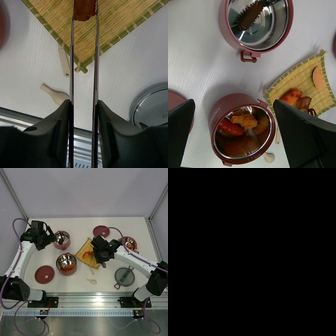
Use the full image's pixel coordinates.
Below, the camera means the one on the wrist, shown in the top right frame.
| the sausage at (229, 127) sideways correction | 17 millimeters left |
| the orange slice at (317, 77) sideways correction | 246 millimeters right |
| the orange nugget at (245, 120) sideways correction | 23 millimeters right |
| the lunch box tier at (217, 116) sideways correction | 38 millimeters left |
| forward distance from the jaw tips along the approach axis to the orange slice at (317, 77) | 203 millimeters |
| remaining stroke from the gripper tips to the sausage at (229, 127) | 59 millimeters |
